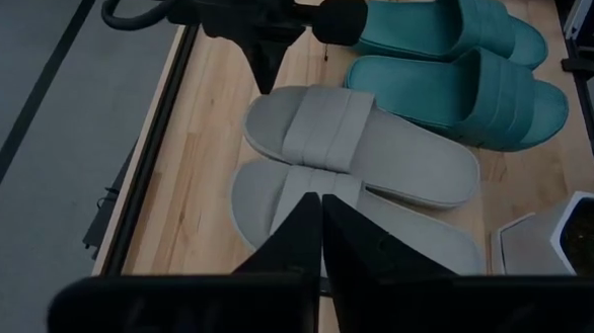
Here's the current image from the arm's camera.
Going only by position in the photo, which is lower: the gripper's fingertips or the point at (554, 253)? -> The point at (554, 253)
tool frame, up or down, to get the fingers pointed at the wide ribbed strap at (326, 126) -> Down
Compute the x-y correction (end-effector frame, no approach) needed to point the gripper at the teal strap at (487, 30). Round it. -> Right by 0.22 m / up by 0.06 m
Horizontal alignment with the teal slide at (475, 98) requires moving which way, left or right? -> Right
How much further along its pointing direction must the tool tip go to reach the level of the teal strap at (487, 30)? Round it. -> 0.32 m
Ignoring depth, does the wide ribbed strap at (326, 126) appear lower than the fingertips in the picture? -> Nope
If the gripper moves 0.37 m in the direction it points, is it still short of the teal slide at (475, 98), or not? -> Nope
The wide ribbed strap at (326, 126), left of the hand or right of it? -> Right
